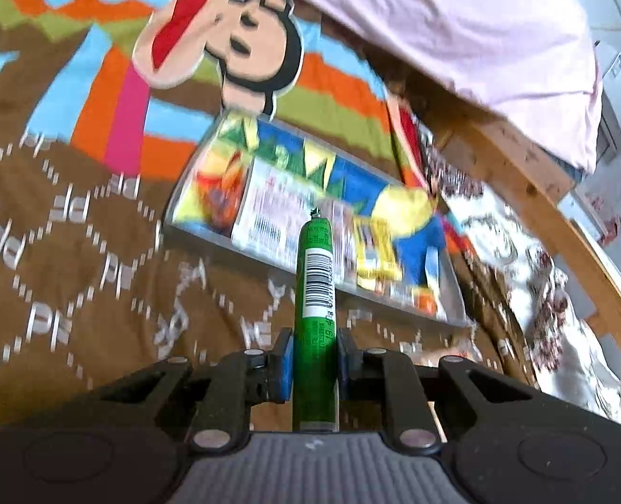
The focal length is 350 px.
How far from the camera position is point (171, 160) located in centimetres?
34.7

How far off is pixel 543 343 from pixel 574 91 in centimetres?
74.9

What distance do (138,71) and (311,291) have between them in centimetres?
40.4

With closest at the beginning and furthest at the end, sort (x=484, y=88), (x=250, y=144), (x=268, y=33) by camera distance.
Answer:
(x=250, y=144), (x=268, y=33), (x=484, y=88)

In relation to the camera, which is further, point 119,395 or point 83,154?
point 83,154

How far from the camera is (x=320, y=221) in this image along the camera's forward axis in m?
0.180

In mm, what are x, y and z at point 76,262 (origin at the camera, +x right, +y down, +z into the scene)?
(-167, 7, 210)

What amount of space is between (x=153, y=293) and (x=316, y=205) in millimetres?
240

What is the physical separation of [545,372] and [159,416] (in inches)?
20.61

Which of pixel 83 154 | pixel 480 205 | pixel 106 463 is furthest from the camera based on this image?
pixel 480 205

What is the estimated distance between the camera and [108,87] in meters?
0.324

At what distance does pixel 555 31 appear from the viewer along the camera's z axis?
594 mm

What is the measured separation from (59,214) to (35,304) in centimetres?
7.5

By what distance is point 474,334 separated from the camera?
1.371 feet

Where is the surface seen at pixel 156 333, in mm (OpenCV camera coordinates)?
(-105, 56, 219)

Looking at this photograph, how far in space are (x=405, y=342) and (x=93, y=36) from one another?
20.23 inches

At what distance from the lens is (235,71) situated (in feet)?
1.617

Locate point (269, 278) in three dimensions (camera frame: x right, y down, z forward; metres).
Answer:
(-0.038, 0.025, 0.328)

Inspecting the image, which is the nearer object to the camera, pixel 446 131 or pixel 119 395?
pixel 119 395

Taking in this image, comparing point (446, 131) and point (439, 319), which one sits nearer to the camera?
point (439, 319)

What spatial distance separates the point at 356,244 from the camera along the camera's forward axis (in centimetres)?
40.4

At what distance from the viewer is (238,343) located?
26.2 centimetres

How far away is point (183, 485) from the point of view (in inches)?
1.79
